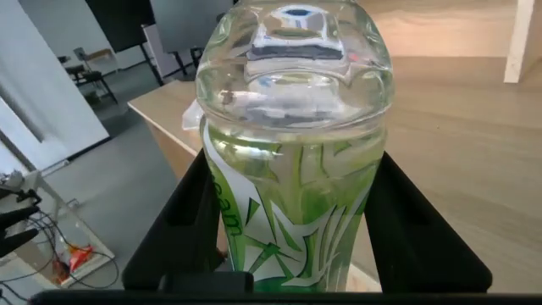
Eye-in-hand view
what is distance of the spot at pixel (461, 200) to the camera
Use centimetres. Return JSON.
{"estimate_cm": 29.8}
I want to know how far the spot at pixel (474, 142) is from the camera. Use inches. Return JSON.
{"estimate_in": 14.1}
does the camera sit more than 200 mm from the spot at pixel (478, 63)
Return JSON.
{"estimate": true}
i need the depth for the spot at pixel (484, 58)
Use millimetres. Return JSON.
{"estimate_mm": 525}
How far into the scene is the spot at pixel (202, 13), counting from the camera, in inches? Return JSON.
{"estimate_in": 40.5}
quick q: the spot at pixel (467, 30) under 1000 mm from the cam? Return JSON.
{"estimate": true}
